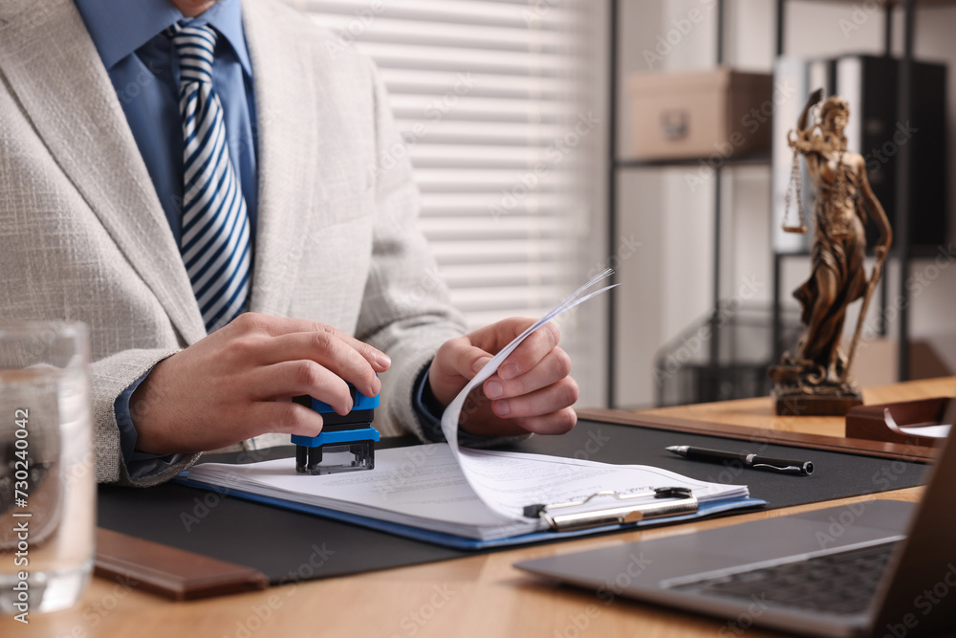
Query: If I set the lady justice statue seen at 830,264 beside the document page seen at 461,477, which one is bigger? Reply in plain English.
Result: In actual size, the bigger of the document page seen at 461,477 and the lady justice statue seen at 830,264 is the document page.
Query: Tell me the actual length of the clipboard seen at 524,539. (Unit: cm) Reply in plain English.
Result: In real life, the clipboard seen at 524,539 is about 28.4 cm long.
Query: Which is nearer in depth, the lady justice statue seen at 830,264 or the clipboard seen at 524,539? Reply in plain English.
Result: Of the lady justice statue seen at 830,264 and the clipboard seen at 524,539, the shallower in depth is the clipboard.
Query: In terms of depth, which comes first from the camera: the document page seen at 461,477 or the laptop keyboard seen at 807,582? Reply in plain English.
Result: Between the document page seen at 461,477 and the laptop keyboard seen at 807,582, the lens is nearest to the laptop keyboard.
